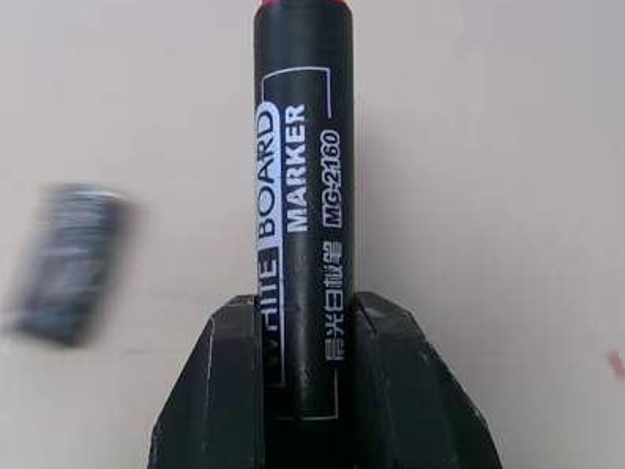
What is the distance between the camera and the marker at <302, 188>? Report lengths in centimeters. Answer in a sentence. The camera is separated from the marker at <302, 188> by 11.5 cm.
Checking: how far is the marker at <302, 188> from point <52, 236>? Report lengths in centimeters. Answer in a sentence. The straight-line distance between the marker at <302, 188> and point <52, 236> is 9.0 cm.
Does point <493, 262> lie beyond 30 cm of the camera? (Y/N) N
From the camera, how far is point <538, 187>? Report lengths in centimeters. Answer in a sentence. Point <538, 187> is at a depth of 20.9 cm.
Identify whichever of point <292, 2> and point <13, 251> lies farther from the camera. Answer in a sentence. Comparing how far point <292, 2> and point <13, 251> are from the camera, the farther is point <13, 251>.
